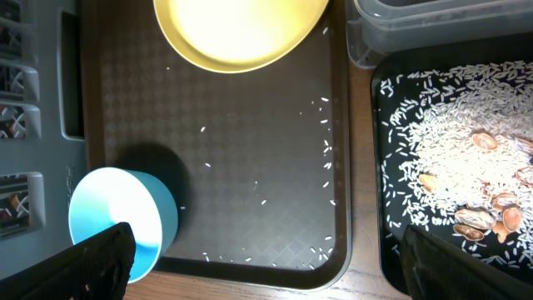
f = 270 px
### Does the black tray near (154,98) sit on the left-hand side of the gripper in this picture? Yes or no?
Yes

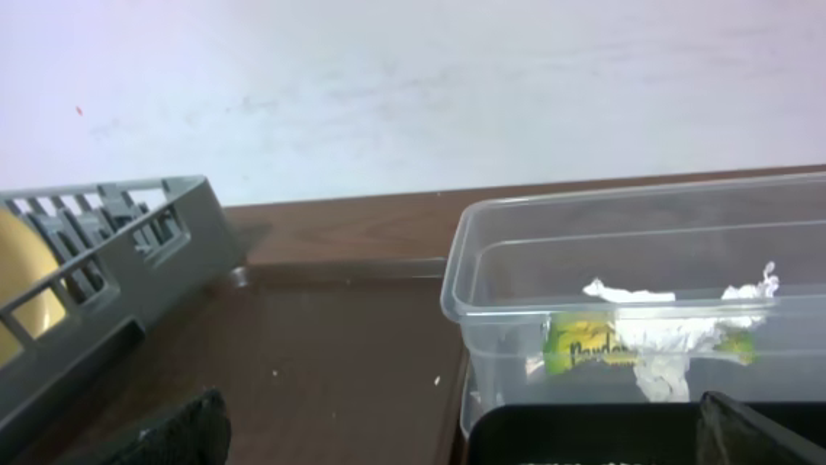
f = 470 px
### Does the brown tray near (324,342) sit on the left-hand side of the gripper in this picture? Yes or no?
Yes

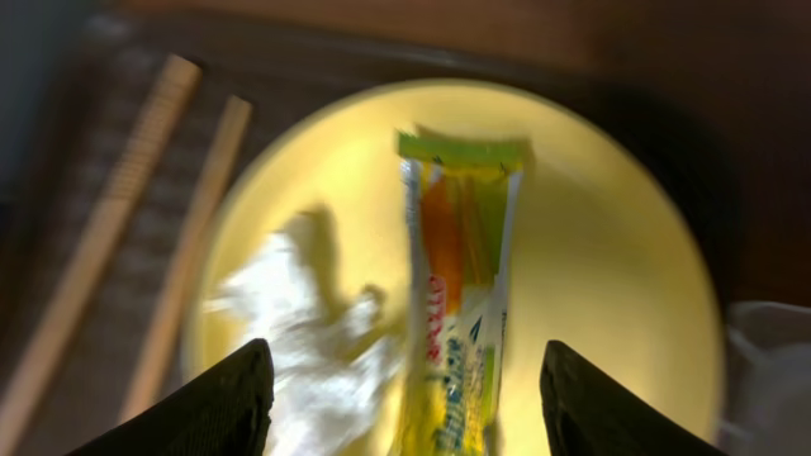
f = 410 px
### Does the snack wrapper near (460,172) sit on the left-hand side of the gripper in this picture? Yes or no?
No

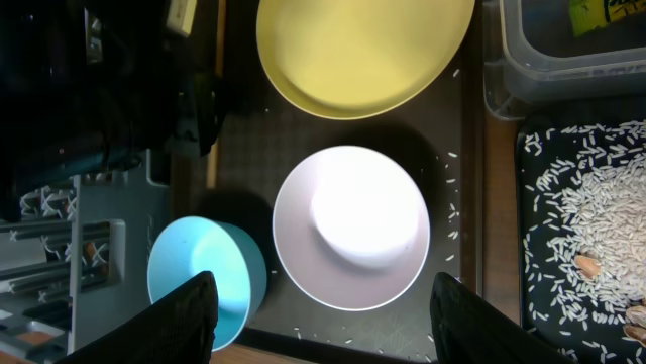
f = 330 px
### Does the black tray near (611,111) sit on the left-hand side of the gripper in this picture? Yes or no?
No

